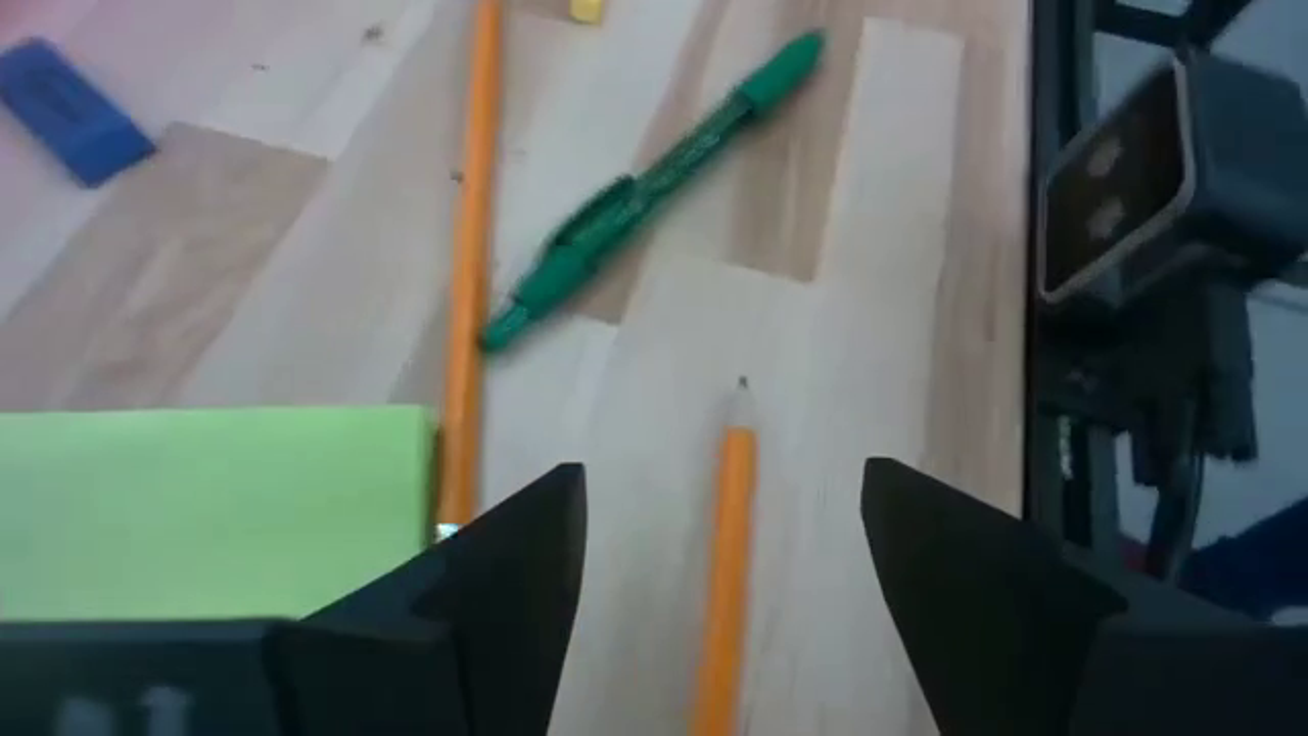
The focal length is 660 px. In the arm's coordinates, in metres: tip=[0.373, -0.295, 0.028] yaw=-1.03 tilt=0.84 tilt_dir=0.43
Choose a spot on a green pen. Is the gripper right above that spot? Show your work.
Green pen: pixel (593, 236)
Where the gripper would land: (692, 538)
Gap right in the picture ≈ -0.023 m
Gap up in the picture ≈ 0.071 m
Picture right, in the arm's axes = (cos(yaw), sin(yaw)) = (cos(-1.03), sin(-1.03)) = (0.515, -0.857)
Picture up, in the arm's axes = (-sin(yaw), cos(yaw)) = (0.857, 0.515)
Move = gap right × picture right + gap up × picture up = -0.023 × (0.515, -0.857) + 0.071 × (0.857, 0.515) = (0.049, 0.056) m
Target = tip + move = (0.373, -0.295) + (0.049, 0.056) = (0.422, -0.239) m
Length of the move = √(0.049² + 0.056²) = 0.074 m
Lined up (within 0.02 m)? 0.074 ≥ 0.02, so no
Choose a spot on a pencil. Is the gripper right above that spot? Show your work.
Pencil: pixel (728, 573)
Where the gripper would land: (692, 538)
Gap right in the picture ≈ 0.008 m
Gap up in the picture ≈ -0.007 m
Picture right, in the arm's axes = (cos(yaw), sin(yaw)) = (cos(-1.03), sin(-1.03)) = (0.515, -0.857)
Picture up, in the arm's axes = (-sin(yaw), cos(yaw)) = (0.857, 0.515)
Move = gap right × picture right + gap up × picture up = 0.008 × (0.515, -0.857) + (-0.007) × (0.857, 0.515) = (-0.002, -0.010) m
Target = tip + move = (0.373, -0.295) + (-0.002, -0.010) = (0.371, -0.305) m
Length of the move = √((-0.002)² + (-0.010)²) = 0.010 m
Lined up (within 0.02 m)? 0.010 < 0.02, so yes
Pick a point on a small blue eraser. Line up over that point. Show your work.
Small blue eraser: pixel (70, 115)
Where the gripper would land: (692, 538)
Gap right in the picture ≈ -0.161 m
Gap up in the picture ≈ 0.107 m
Picture right, in the arm's axes = (cos(yaw), sin(yaw)) = (cos(-1.03), sin(-1.03)) = (0.515, -0.857)
Picture up, in the arm's axes = (-sin(yaw), cos(yaw)) = (0.857, 0.515)
Move = gap right × picture right + gap up × picture up = -0.161 × (0.515, -0.857) + 0.107 × (0.857, 0.515) = (0.009, 0.193) m
Target = tip + move = (0.373, -0.295) + (0.009, 0.193) = (0.382, -0.102) m
Length of the move = √(0.009² + 0.193²) = 0.193 m
Lined up before the move (within 0.02 m)? 0.193 ≥ 0.02, so no
